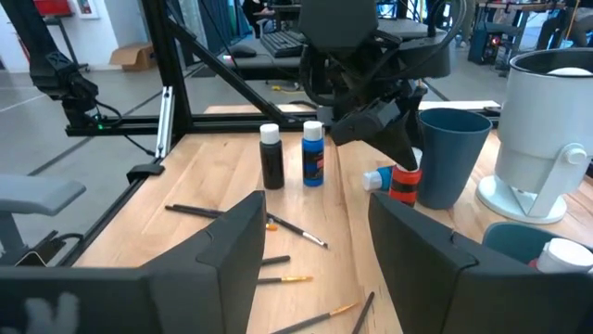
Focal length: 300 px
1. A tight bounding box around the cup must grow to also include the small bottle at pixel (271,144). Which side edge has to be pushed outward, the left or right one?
left
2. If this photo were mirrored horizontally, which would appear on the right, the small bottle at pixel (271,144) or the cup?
the small bottle
